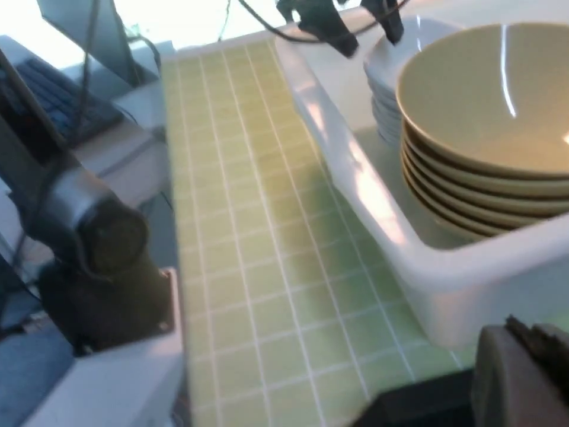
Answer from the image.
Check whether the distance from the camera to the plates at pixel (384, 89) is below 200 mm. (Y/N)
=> N
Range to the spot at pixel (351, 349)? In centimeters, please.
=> Depth: 45.8 cm.
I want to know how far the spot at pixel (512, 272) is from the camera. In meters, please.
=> 0.339 m, roughly.
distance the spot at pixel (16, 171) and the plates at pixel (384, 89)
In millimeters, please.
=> Somewhere around 370 mm.
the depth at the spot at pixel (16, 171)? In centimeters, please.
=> The camera is 40.5 cm from the spot at pixel (16, 171).
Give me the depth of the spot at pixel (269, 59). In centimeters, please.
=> Roughly 89.7 cm.
